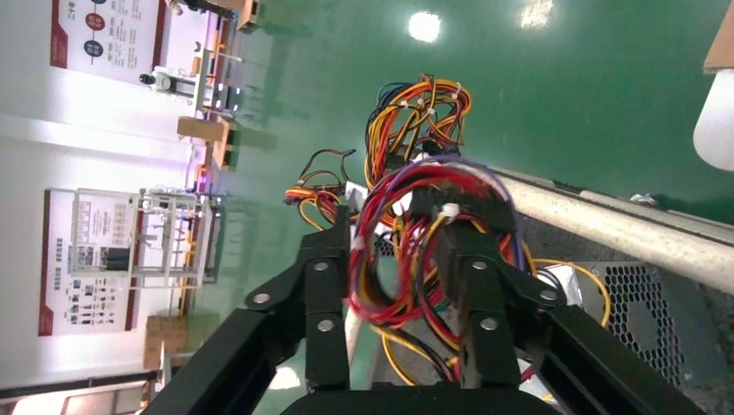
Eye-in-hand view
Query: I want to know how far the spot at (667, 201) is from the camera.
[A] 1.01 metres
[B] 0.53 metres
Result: A
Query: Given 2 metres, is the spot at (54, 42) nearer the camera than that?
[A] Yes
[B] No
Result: B
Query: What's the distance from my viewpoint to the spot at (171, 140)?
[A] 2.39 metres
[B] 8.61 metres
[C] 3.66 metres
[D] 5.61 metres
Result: D
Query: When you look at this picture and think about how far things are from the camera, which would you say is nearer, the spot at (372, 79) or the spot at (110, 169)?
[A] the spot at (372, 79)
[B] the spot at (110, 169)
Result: A
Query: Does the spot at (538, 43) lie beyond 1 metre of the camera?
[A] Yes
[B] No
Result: A
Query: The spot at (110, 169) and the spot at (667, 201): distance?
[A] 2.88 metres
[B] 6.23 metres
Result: B
